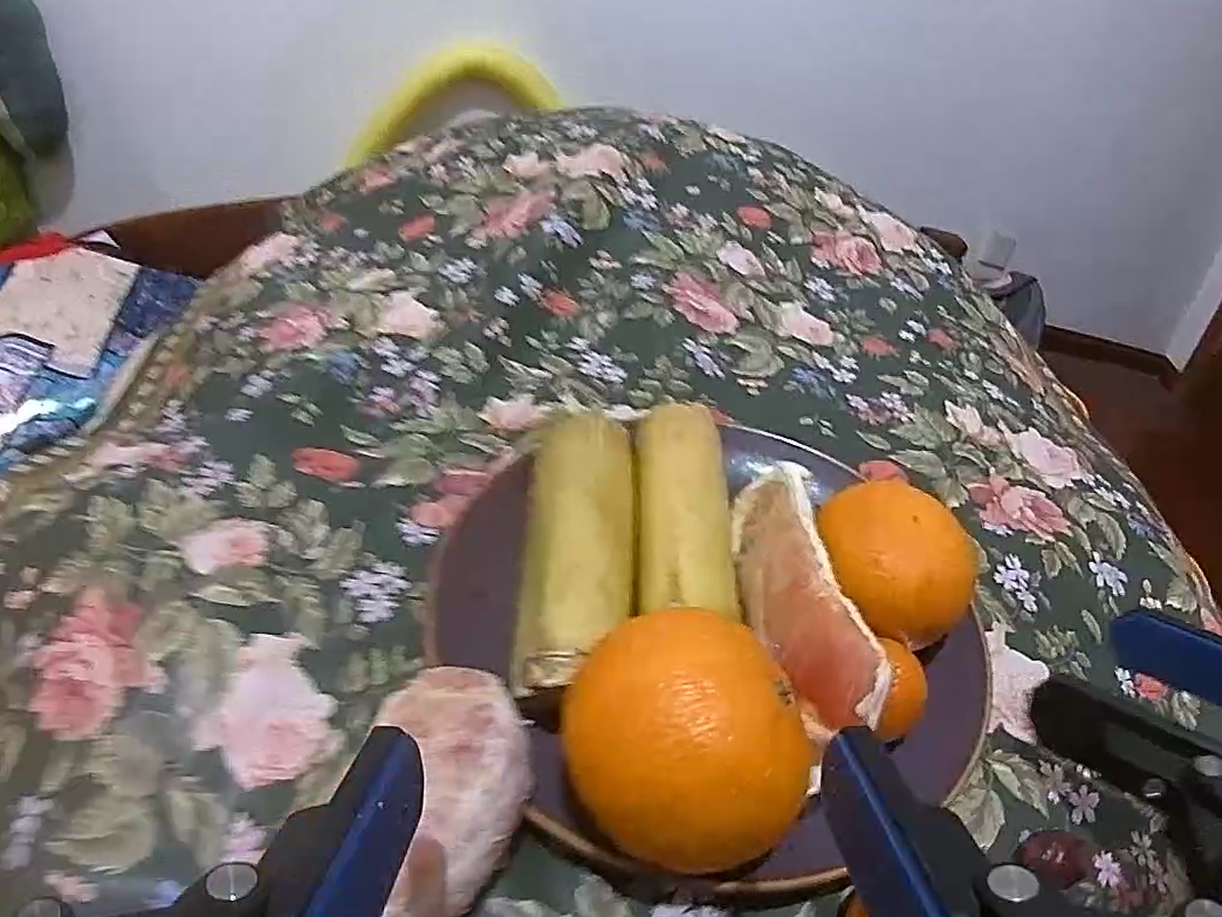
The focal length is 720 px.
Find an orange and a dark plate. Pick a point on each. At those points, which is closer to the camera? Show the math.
Orange: at (685, 741), depth ≈ 14.9 cm
Dark plate: at (478, 562), depth ≈ 23.9 cm
Depths: 14.9 < 23.9
Closer: orange
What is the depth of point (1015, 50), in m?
1.098
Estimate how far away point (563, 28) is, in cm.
106.0
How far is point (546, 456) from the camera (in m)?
0.246
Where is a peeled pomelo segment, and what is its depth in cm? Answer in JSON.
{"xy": [809, 625], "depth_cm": 20.3}
